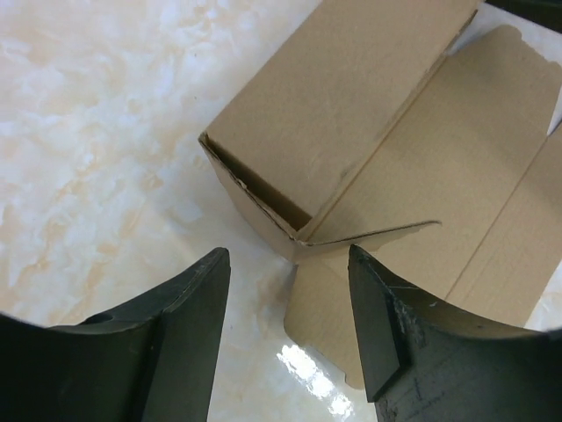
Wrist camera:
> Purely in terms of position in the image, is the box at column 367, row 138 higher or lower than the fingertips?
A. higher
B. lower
A.
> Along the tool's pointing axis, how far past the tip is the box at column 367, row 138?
1.4cm
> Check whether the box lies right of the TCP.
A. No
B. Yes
B.
